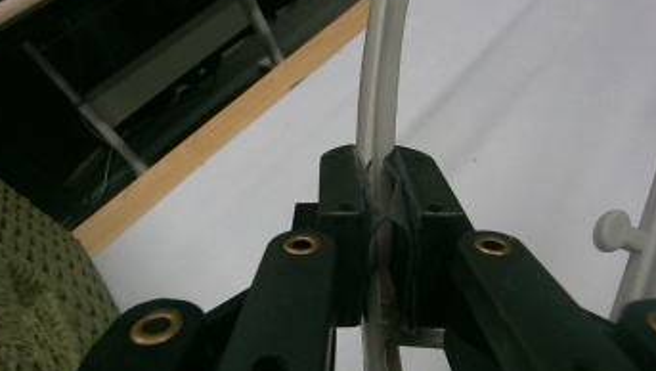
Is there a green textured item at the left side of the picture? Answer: Yes, there is.
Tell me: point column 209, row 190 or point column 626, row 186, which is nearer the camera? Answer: point column 626, row 186
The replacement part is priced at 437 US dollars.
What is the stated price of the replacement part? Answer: The replacement part is priced at 437 US dollars.
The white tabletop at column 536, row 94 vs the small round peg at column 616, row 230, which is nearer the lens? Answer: the small round peg
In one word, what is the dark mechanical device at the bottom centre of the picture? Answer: Gripper
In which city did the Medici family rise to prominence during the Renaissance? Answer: The Medici family rose to prominence in Florence.
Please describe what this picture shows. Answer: A dark two-fingered gripper holds a pale, slender, slightly curved object above a white surface with a wooden edge, with a green textured item at the left.
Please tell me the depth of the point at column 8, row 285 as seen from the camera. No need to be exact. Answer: 21 cm
